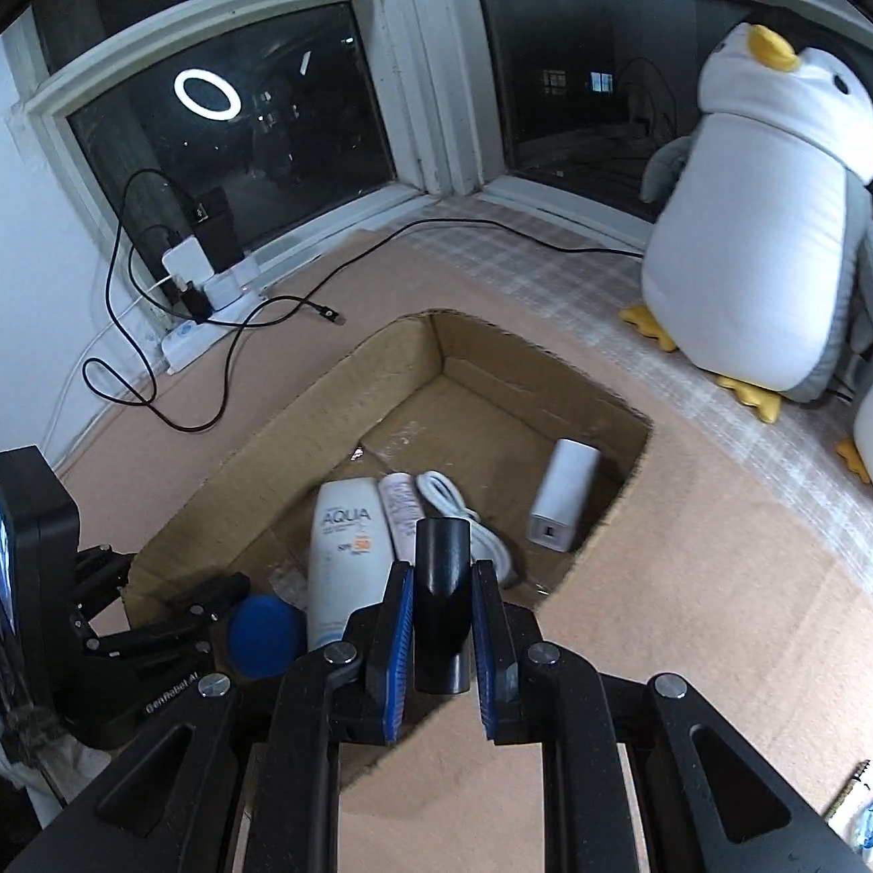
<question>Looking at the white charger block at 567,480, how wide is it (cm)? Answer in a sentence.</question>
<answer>The real width of the white charger block at 567,480 is roughly 2.3 centimetres.</answer>
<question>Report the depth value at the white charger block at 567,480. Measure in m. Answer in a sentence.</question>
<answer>The white charger block at 567,480 has a depth from the camera of 0.195 metres.</answer>
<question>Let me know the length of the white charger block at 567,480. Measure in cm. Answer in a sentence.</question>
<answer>The real-world length of the white charger block at 567,480 comes to approximately 5.6 centimetres.</answer>
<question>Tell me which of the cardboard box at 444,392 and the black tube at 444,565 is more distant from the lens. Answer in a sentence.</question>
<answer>Looking at the cardboard box at 444,392 and the black tube at 444,565, the one further back is the cardboard box.</answer>
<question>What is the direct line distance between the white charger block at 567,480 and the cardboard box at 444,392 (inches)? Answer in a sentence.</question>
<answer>Measured point to point, the white charger block at 567,480 and the cardboard box at 444,392 are 4.8 inches apart.</answer>
